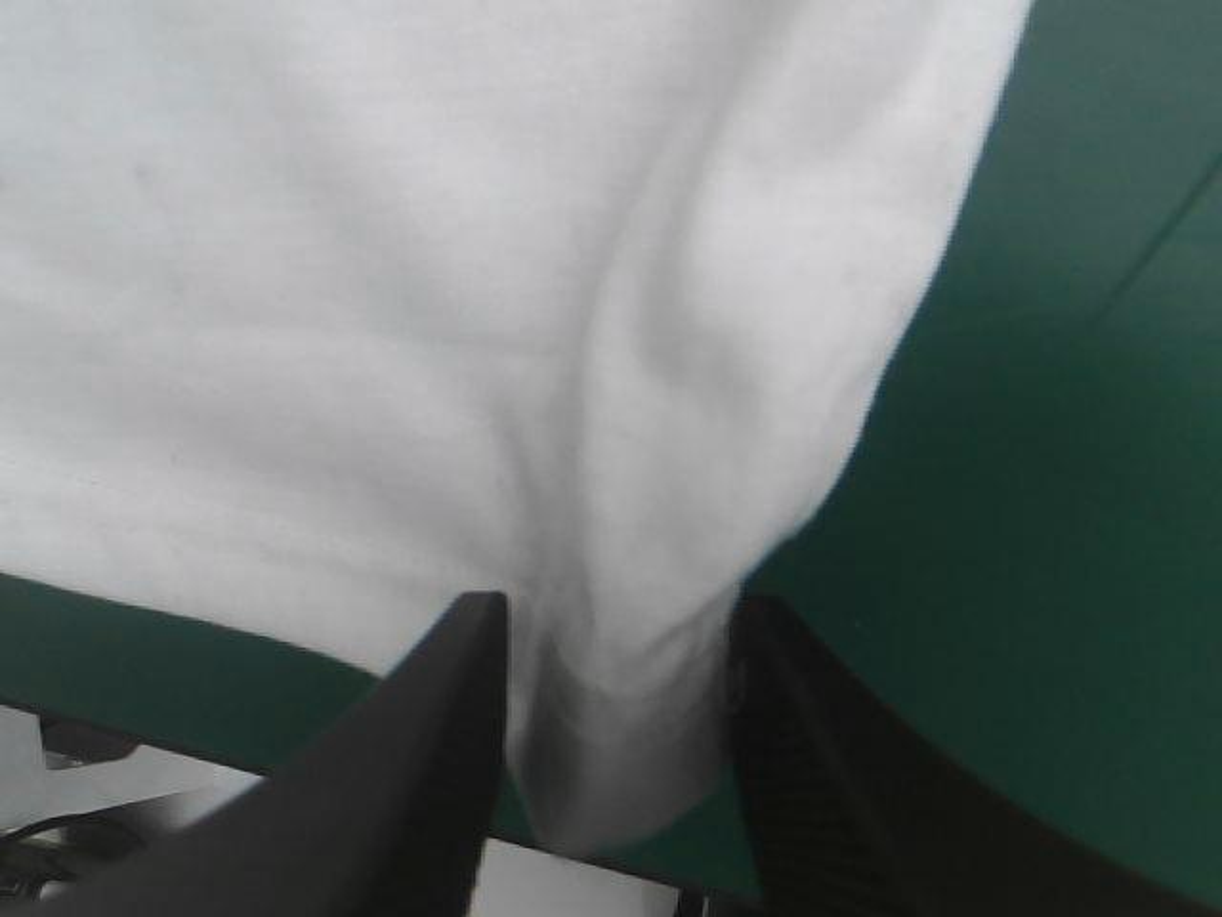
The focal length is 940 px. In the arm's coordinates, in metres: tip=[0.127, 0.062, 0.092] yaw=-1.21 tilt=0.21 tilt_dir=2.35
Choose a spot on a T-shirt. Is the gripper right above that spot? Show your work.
T-shirt: at (382, 249)
Going straight down, the gripper lands at: (619, 662)
Gap right in the picture: about -0.035 m
Gap up in the picture: about 0.049 m
Picture right, in the arm's axes = (cos(yaw), sin(yaw)) = (cos(-1.21), sin(-1.21)) = (0.353, -0.936)
Picture up, in the arm's axes = (-sin(yaw), cos(yaw)) = (0.936, 0.353)
Move = gap right * picture right + gap up * picture up = -0.035 * (0.353, -0.936) + 0.049 * (0.936, 0.353) = (0.034, 0.050) m
Goal = tip + move = (0.127, 0.062) + (0.034, 0.050) = (0.161, 0.112) m
Distance to move = sqrt(0.034^2 + 0.050^2) = 0.060 m
Lined up (within 0.02 m)? 0.060 >= 0.02, so no
